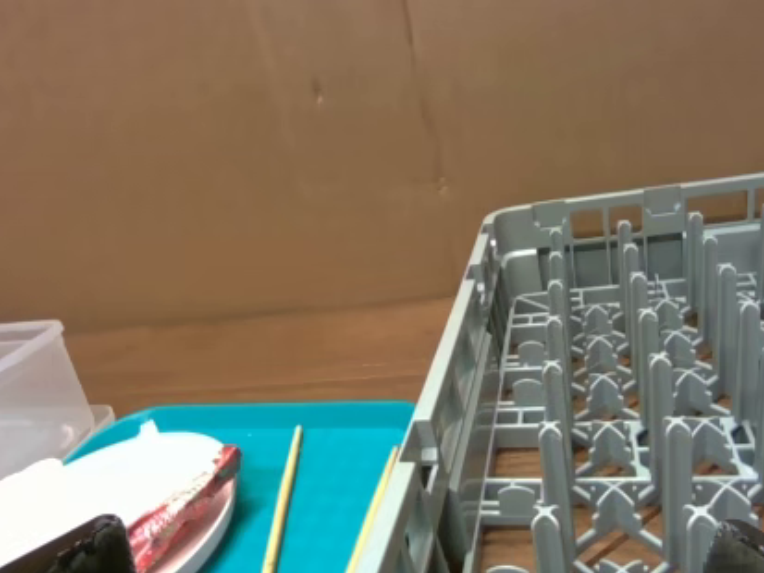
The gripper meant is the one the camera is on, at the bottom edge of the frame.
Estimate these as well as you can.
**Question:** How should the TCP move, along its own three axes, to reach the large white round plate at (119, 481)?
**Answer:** 8.6 in left, 8.2 in down and 10.9 in forward

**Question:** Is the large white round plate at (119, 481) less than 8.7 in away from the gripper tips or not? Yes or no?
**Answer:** no

